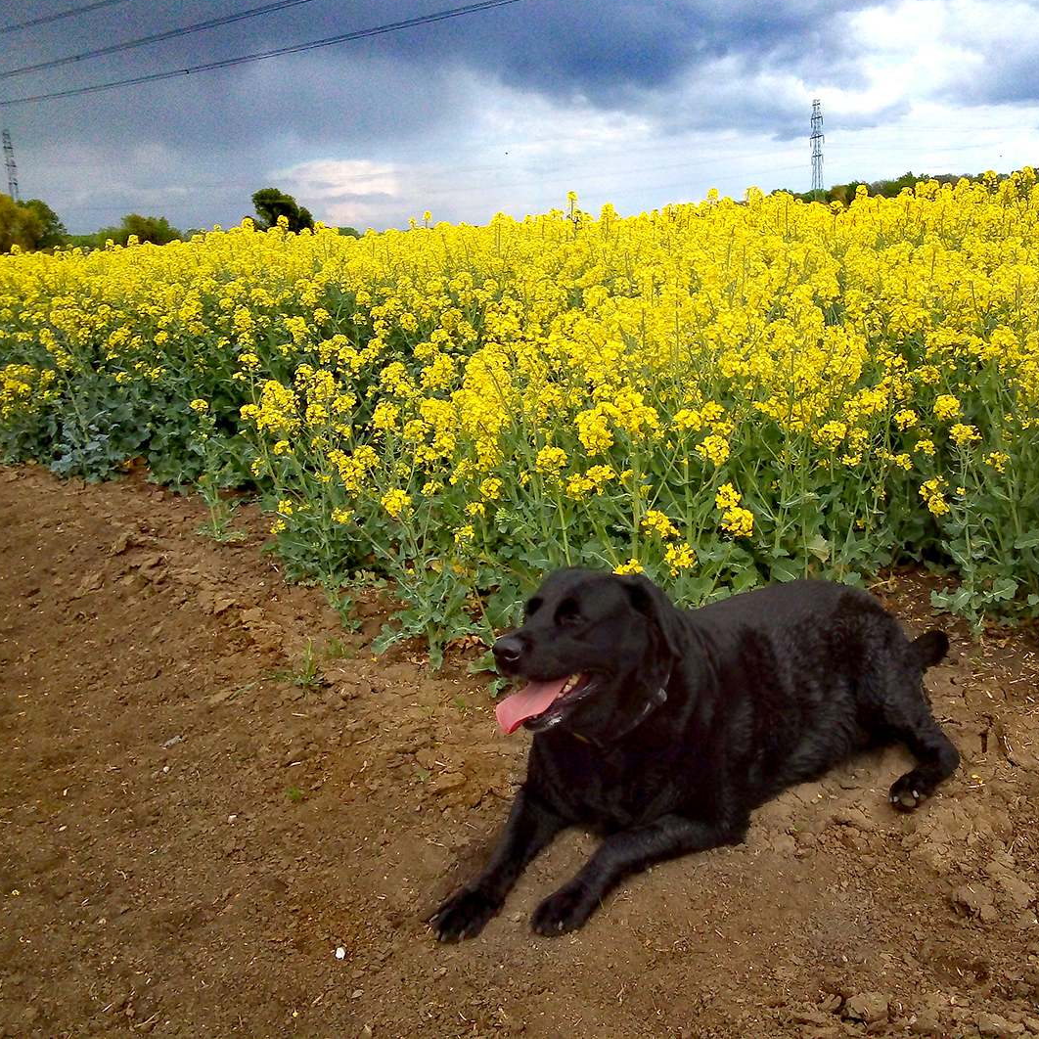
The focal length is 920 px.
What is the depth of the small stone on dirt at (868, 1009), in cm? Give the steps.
Edge pixels: (842, 1010), (888, 1010)
Physical span ≈ 11.7 cm
Span in pixels = 888 - 842 = 46 px
Depth = focal length * physical span / span in pixels = 920 * 11.7 / 46 = 234.0 cm
